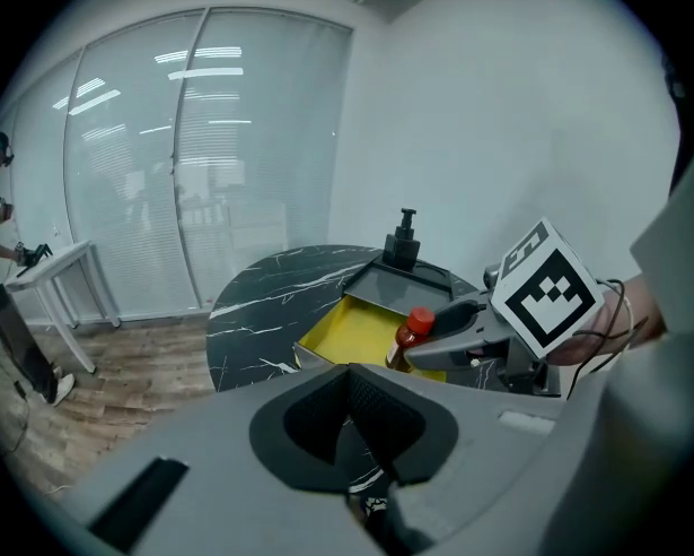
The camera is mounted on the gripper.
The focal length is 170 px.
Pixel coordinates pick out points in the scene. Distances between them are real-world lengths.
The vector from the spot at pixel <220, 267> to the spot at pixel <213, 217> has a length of thirty-seven centimetres.
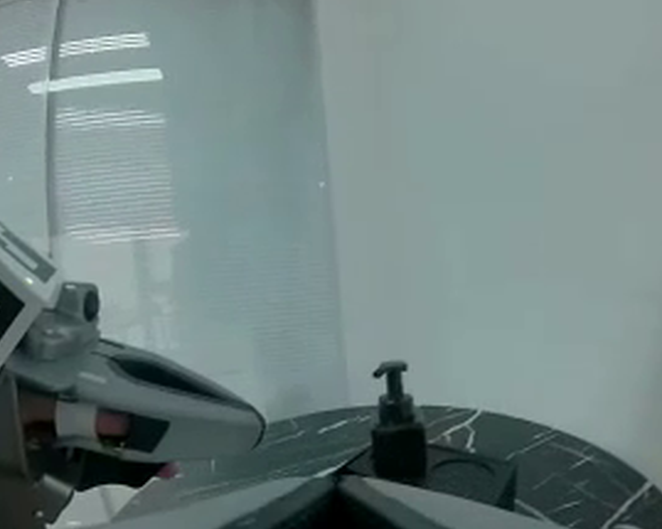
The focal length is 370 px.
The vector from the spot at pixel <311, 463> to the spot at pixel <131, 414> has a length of fifty-four centimetres.
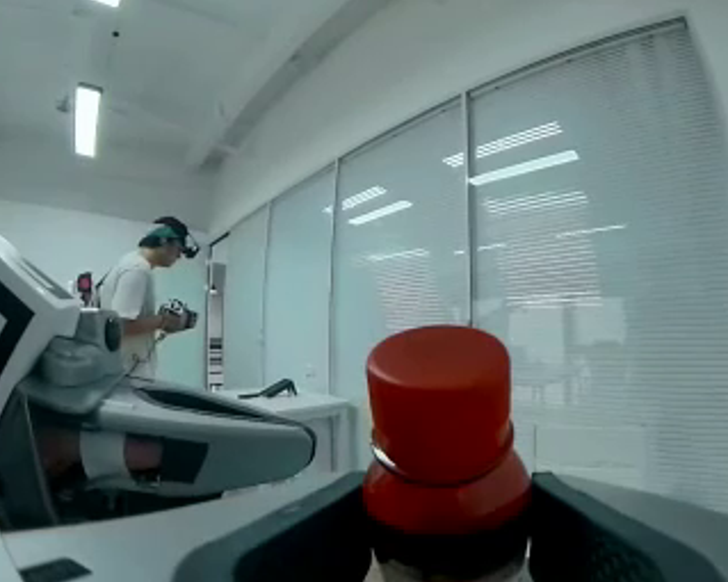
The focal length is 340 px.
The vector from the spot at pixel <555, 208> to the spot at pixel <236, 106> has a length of two hundred ninety-five centimetres.
